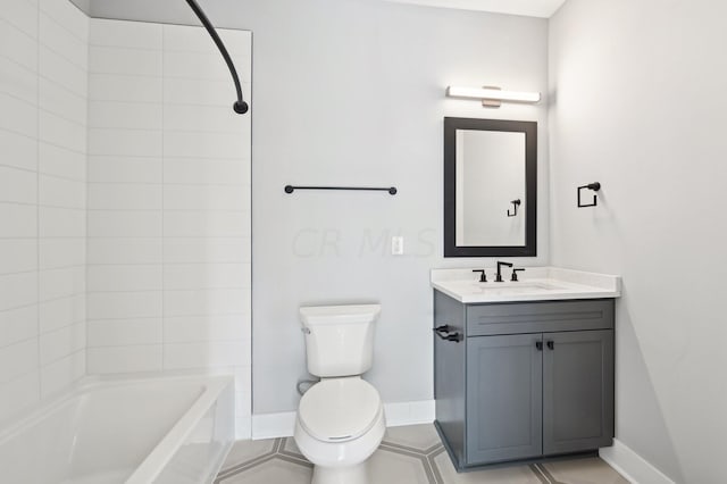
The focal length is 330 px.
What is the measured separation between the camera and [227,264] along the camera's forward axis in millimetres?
1870

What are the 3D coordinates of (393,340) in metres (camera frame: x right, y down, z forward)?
(0.19, 0.61, 2.03)

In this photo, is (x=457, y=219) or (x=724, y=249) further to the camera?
(x=457, y=219)

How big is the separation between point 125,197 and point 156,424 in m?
1.21

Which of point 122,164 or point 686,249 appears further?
point 122,164

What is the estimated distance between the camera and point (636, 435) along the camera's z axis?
1556 millimetres

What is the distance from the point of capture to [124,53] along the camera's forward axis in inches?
70.4

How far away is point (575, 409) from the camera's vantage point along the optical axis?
1.65 metres

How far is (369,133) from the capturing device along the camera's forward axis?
6.52 ft

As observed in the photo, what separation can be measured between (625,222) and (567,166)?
55cm

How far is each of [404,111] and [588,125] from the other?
1.04 metres

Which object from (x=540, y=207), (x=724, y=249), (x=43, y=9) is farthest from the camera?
(x=540, y=207)

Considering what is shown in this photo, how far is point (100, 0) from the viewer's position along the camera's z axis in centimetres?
178

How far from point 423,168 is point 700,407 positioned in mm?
1641

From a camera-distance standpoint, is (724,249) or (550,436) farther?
(550,436)

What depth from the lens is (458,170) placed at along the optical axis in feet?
6.75

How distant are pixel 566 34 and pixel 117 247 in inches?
115

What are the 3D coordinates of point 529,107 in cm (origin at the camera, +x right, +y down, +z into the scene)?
(109, -88, 215)

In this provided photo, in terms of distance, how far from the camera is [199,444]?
1.44 meters

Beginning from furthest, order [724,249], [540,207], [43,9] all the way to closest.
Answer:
[540,207], [43,9], [724,249]

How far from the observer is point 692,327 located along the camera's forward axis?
1.31m

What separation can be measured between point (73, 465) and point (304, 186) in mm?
1741

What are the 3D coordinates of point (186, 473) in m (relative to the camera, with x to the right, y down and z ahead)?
(-0.71, 0.93, 1.31)
